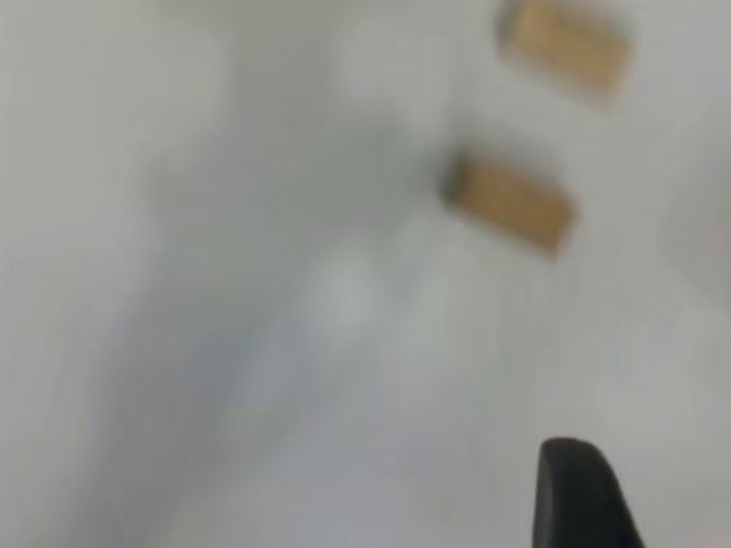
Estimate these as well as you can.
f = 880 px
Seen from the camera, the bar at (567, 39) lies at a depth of 47.5 cm.
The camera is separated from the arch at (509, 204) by 45.9 cm.
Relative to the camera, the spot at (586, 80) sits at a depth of 48.0 cm.
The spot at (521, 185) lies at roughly 46.0 cm from the camera.
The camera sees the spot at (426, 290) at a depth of 49.2 cm.
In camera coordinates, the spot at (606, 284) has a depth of 50.0 cm.
